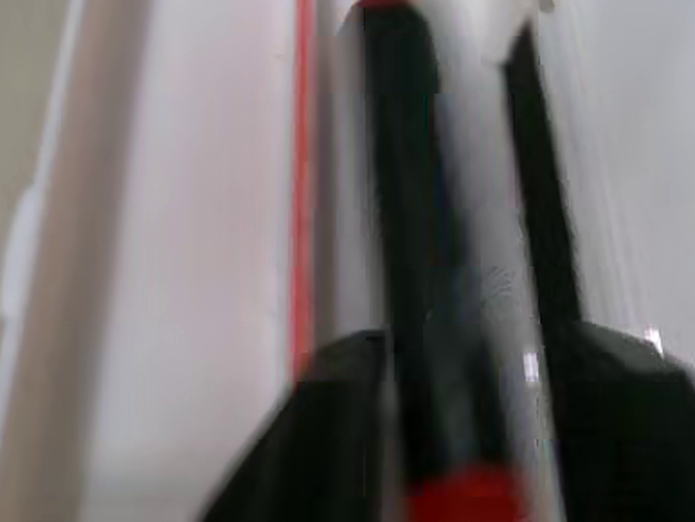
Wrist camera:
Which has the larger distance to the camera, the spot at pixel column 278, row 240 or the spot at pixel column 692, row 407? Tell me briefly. Probably the spot at pixel column 278, row 240.
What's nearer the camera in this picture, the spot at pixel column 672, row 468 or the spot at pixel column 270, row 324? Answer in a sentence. The spot at pixel column 672, row 468 is closest.
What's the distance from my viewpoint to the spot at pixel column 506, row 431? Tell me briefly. Roughly 9.8 cm.
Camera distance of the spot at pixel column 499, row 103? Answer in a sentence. It's roughly 15.3 cm from the lens.
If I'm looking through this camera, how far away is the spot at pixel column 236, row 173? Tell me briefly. Looks like 13.3 cm.
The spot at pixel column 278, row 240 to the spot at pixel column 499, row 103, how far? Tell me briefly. roughly 5.9 cm
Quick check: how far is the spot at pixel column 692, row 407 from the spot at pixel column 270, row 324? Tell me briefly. Estimated: 7.3 cm.
